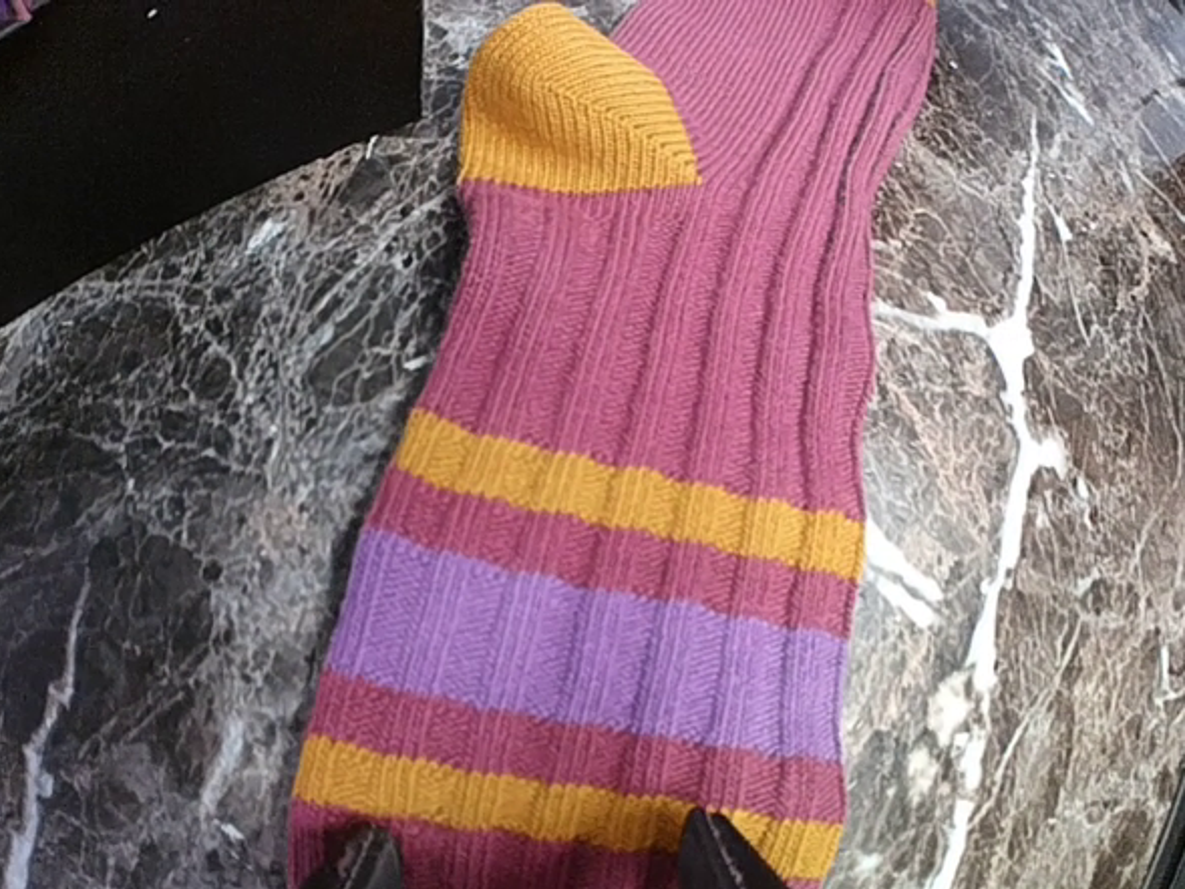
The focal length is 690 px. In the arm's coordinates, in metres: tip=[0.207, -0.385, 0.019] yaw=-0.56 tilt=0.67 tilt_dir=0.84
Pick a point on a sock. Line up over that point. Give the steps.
Sock: pixel (592, 632)
Where the gripper would land: (536, 840)
Error right in the image ≈ 0.009 m
Error up in the image ≈ 0.032 m
Image right, in the arm's axes = (cos(yaw), sin(yaw)) = (cos(-0.56), sin(-0.56)) = (0.847, -0.531)
Image up, in the arm's axes = (-sin(yaw), cos(yaw)) = (0.531, 0.847)
Move = error right * image right + error up * image up = 0.009 * (0.847, -0.531) + 0.032 * (0.531, 0.847) = (0.025, 0.022) m
New position = tip + move = (0.207, -0.385) + (0.025, 0.022) = (0.232, -0.363) m
Length of the move = sqrt(0.025^2 + 0.022^2) = 0.033 m
Already lined up (within 0.02 m)? 0.033 >= 0.02, so no
